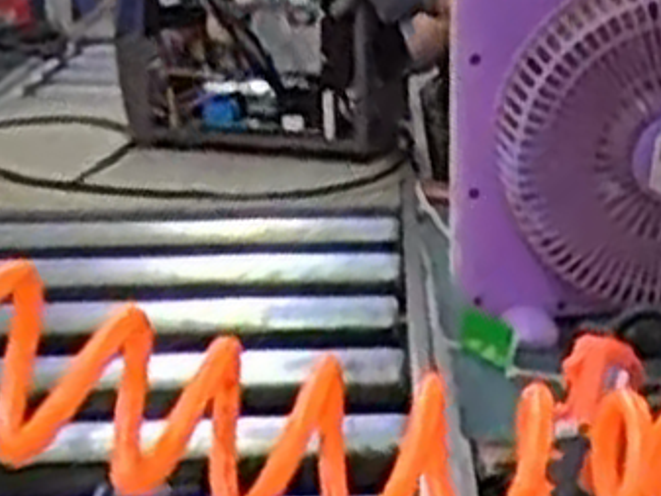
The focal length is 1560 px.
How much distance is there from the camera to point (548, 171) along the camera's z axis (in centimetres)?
119.0

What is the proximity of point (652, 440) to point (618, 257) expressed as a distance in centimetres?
69.2

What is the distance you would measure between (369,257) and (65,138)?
0.539 metres

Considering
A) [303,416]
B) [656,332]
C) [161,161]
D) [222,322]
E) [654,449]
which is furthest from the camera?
[161,161]

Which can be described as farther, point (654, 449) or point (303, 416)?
point (654, 449)

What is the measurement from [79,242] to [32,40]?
1080 millimetres

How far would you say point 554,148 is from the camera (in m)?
1.186

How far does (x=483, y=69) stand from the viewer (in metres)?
1.219

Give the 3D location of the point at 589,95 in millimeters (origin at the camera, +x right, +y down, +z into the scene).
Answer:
(197, -117, 1180)

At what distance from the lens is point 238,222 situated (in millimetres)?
1735

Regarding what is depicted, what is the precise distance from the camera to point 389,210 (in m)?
1.768

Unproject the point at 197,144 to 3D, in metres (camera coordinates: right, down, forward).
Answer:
(-0.165, -0.129, 1.979)

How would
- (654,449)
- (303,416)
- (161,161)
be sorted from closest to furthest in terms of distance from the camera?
(303,416)
(654,449)
(161,161)

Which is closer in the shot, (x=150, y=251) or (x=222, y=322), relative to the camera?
(x=222, y=322)

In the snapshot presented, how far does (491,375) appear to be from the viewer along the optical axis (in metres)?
1.192

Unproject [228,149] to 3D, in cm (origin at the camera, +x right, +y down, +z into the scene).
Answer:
(-12.4, -12.0, 194.4)

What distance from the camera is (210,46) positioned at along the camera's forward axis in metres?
2.060

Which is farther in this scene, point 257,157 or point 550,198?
point 257,157

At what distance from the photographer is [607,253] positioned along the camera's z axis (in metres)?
1.206

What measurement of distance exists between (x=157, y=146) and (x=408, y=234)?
1.329ft

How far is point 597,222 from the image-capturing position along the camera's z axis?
3.945 feet

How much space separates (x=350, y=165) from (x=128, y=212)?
0.302 m

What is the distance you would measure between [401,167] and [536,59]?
689 mm
